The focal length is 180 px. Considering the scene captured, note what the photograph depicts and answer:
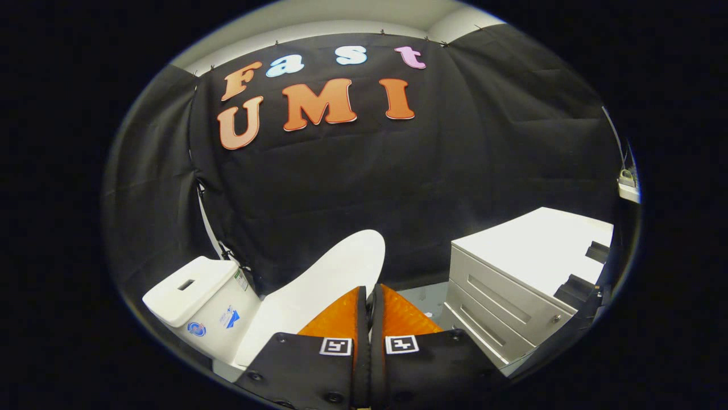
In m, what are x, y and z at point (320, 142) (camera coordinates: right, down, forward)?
(-0.268, -0.415, 0.925)

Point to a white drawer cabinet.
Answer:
[512, 285]

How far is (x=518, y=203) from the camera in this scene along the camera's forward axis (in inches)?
33.40

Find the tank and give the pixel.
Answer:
[190, 291]

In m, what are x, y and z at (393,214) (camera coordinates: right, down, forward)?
(0.146, 0.044, 1.082)

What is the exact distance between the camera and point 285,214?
1051 mm

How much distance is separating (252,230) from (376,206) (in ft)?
2.88

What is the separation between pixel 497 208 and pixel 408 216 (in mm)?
620

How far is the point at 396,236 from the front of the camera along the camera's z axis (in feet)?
3.70

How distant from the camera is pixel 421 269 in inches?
47.85

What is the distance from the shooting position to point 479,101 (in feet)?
2.61

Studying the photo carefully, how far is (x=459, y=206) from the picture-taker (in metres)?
1.09

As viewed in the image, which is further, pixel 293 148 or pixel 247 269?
pixel 247 269

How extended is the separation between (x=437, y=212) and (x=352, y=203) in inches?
20.69

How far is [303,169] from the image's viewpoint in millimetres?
967

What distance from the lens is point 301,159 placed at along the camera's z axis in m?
0.95

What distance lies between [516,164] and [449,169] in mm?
448

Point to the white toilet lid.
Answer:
[318, 285]
